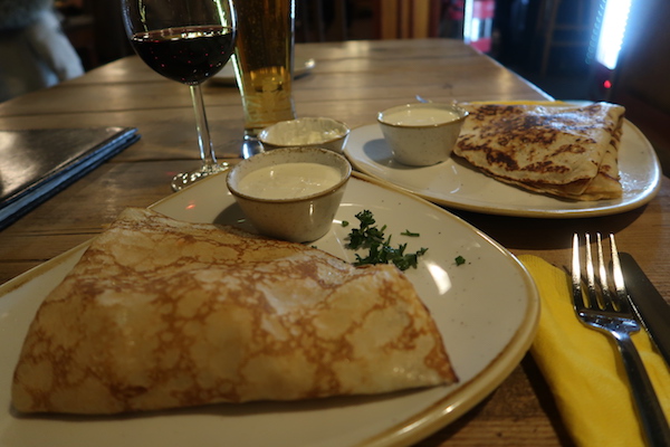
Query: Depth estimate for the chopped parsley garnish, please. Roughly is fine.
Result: 34 cm
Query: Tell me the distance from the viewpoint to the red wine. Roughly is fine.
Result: 42 cm
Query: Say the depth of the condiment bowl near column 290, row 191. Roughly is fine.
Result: 36 cm
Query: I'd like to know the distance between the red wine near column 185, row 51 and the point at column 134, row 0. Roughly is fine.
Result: 5 cm
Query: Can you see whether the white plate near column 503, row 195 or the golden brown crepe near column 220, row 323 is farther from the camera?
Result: the white plate
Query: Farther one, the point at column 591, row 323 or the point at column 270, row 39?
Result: the point at column 270, row 39
